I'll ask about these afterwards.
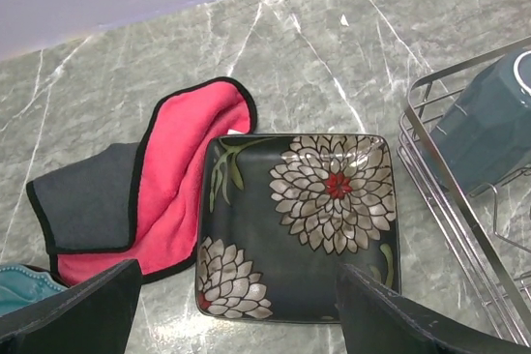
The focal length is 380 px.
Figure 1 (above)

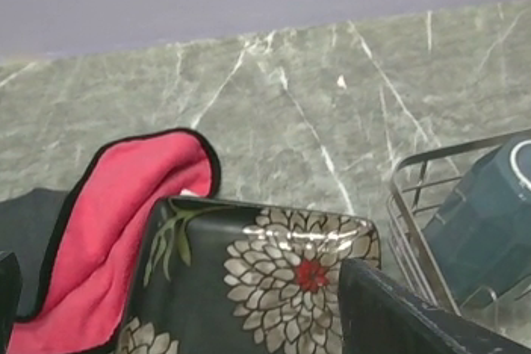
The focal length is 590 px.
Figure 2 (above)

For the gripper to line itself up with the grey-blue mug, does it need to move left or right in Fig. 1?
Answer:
Right
